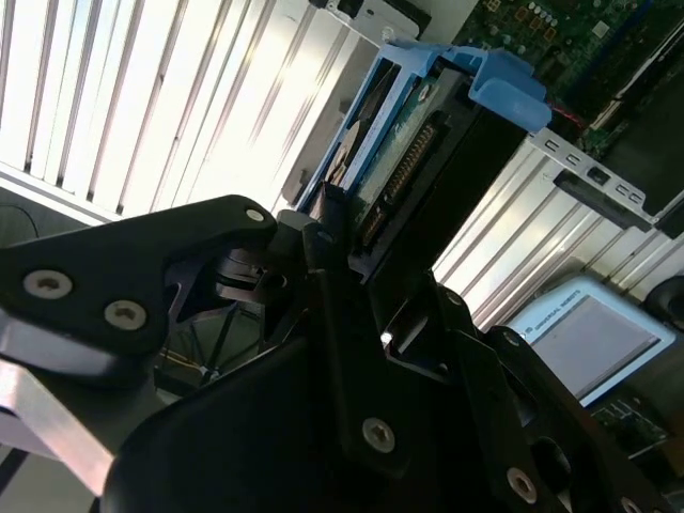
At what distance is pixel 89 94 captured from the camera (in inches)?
19.20

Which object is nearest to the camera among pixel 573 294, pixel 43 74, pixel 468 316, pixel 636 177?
pixel 468 316

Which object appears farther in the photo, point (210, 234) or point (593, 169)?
point (593, 169)

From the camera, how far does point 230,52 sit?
1.509ft

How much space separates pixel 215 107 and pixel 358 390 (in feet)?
1.595

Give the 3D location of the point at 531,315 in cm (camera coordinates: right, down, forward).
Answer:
(26.8, 8.5, 59.0)

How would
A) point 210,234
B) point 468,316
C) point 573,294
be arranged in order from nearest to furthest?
point 210,234
point 468,316
point 573,294

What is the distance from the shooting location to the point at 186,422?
6.0 centimetres

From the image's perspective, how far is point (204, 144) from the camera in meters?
0.516

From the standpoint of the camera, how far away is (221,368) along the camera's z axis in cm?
158.3

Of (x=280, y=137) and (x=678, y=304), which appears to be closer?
(x=280, y=137)

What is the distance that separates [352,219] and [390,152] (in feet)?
0.082

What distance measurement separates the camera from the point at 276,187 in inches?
21.35

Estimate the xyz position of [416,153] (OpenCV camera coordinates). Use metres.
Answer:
(0.021, -0.028, 0.116)

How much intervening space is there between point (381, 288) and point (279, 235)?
0.110ft

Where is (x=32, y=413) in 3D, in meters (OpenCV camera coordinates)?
(-0.048, 0.025, 0.066)

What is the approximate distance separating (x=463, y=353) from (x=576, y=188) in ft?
1.135

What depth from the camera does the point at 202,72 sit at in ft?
1.545

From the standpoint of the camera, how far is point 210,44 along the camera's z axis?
45.6cm

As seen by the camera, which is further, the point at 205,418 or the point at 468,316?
the point at 468,316

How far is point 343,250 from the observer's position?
4.67 inches

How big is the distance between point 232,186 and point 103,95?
178mm

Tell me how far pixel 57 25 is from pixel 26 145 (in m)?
0.159
